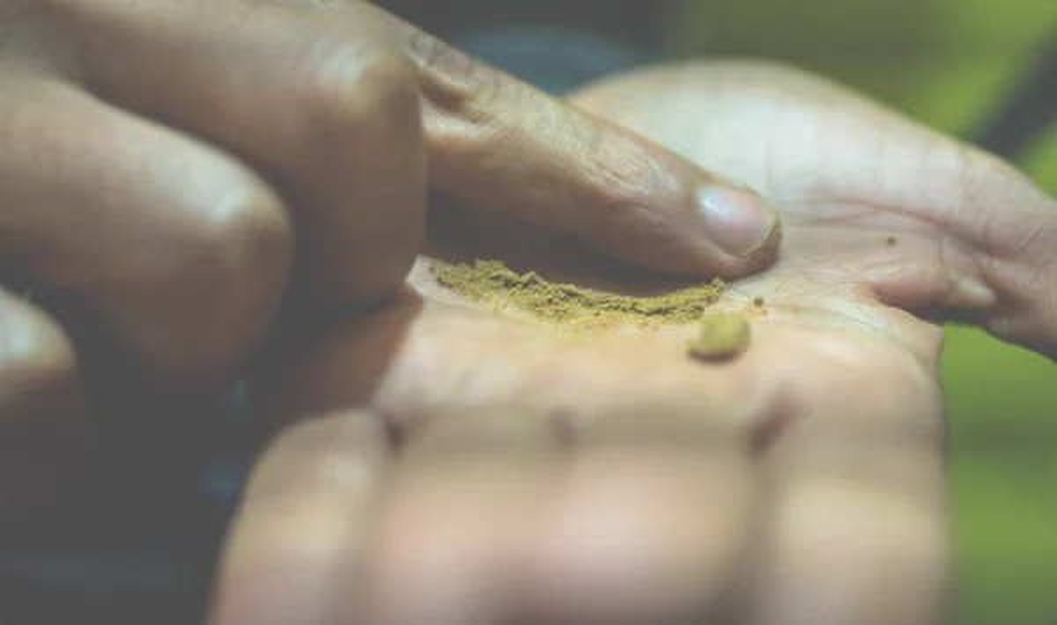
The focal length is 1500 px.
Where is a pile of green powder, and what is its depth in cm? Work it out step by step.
Location: (571, 300)
Opposite edges: (434, 275), (702, 314)
Apparent span = sqrt((702 - 434)^2 + (314 - 275)^2) = 271 px
Physical span: about 3.9 cm
Distance = focal length * physical span / apparent span = 1500 * 3.9 / 271 = 21.6 cm
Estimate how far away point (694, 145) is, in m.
0.262
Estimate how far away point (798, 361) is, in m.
0.198
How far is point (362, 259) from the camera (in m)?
0.193
